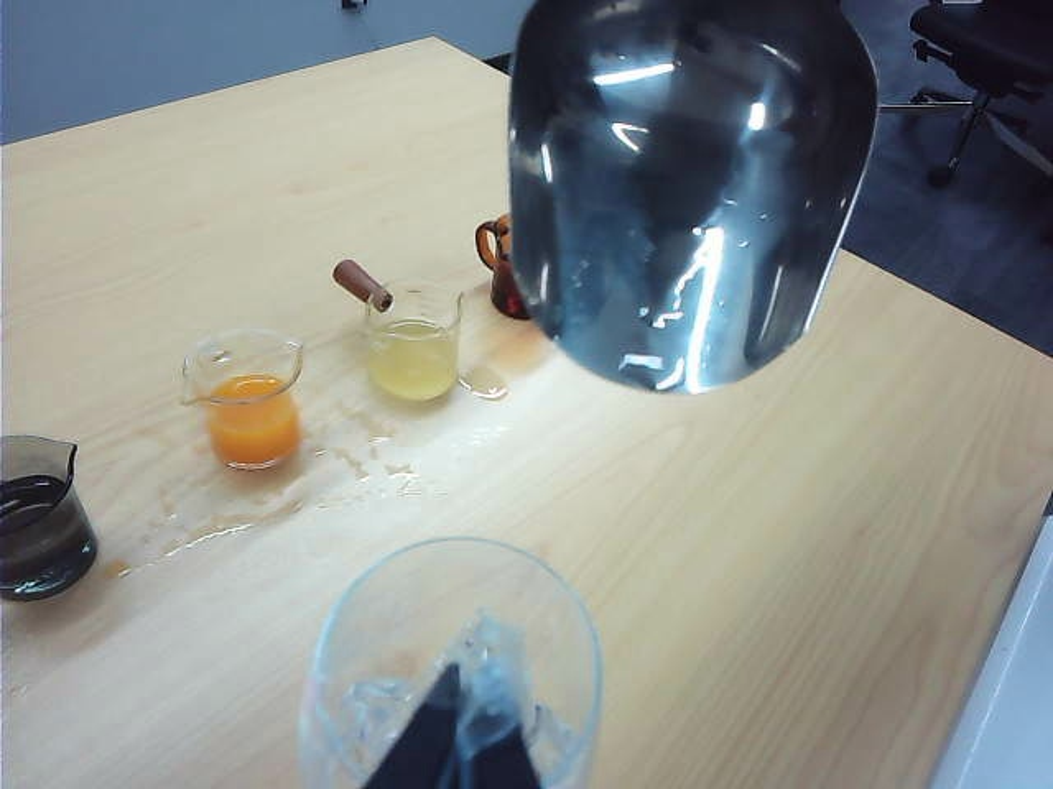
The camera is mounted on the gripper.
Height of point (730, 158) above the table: 24.9 centimetres
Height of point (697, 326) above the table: 21.6 centimetres
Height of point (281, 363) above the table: 4.5 centimetres
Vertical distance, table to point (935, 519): 0.0 centimetres
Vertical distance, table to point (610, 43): 26.6 centimetres
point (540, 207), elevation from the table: 23.2 centimetres
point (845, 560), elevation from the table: 0.0 centimetres
